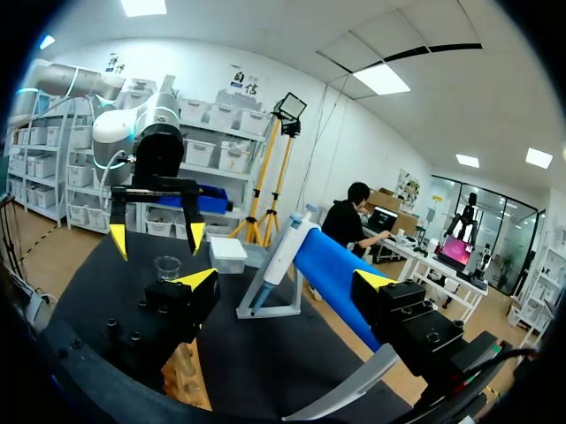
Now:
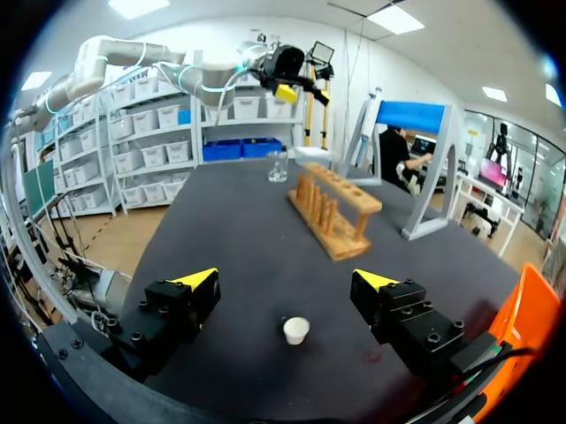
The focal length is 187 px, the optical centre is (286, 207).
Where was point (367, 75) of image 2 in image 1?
[337, 135]
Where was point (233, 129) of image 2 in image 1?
[183, 172]
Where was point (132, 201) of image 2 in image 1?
[75, 219]
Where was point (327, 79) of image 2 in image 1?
[292, 135]
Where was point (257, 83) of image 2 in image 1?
[216, 128]
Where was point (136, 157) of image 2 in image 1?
[87, 174]
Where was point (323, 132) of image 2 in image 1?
[275, 194]
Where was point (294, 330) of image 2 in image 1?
out of view
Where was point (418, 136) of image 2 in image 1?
[378, 208]
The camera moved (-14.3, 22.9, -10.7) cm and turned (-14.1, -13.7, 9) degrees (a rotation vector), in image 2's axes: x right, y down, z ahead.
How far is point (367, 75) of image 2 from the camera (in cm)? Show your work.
In image 1: (337, 135)
Lens distortion: too large to triangulate
Estimated depth ≈ 226.0 cm
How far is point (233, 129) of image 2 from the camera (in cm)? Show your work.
In image 1: (183, 172)
Lens distortion: too large to triangulate
Estimated depth ≈ 223.9 cm
